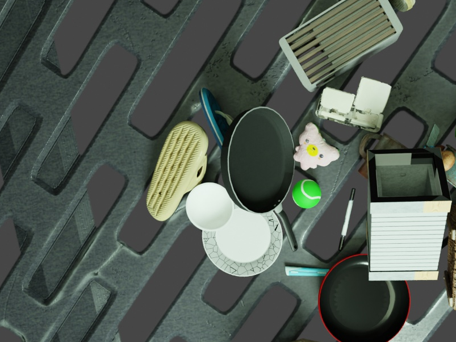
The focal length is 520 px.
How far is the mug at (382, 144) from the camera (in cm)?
114.4
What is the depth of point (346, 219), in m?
1.196
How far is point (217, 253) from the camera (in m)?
1.214
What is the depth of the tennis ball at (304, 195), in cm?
117.3
